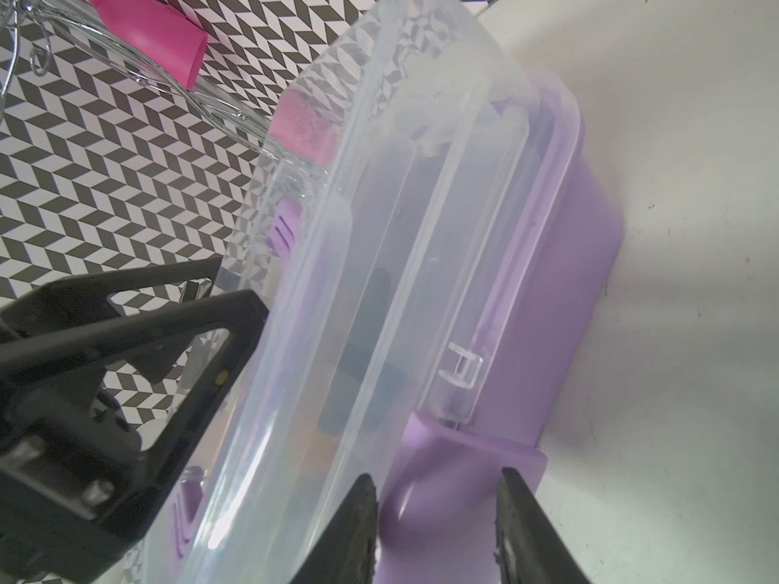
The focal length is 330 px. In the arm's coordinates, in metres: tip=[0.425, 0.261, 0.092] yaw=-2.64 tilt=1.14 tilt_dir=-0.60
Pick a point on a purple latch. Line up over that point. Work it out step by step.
Purple latch: pixel (461, 470)
Going straight down, the gripper lands at: (420, 486)
Gap right in the image: about 0.006 m
Gap up in the image: about 0.004 m
Image right, in the arm's axes = (cos(yaw), sin(yaw)) = (cos(-2.64), sin(-2.64)) = (-0.877, -0.481)
Image up, in the arm's axes = (-sin(yaw), cos(yaw)) = (0.481, -0.877)
Move = gap right * image right + gap up * image up = 0.006 * (-0.877, -0.481) + 0.004 * (0.481, -0.877) = (-0.003, -0.006) m
Target = tip + move = (0.425, 0.261) + (-0.003, -0.006) = (0.422, 0.255) m
Length of the move = sqrt((-0.003)^2 + (-0.006)^2) = 0.007 m
Lined up to begin with (within 0.02 m)? 0.007 < 0.02, so yes
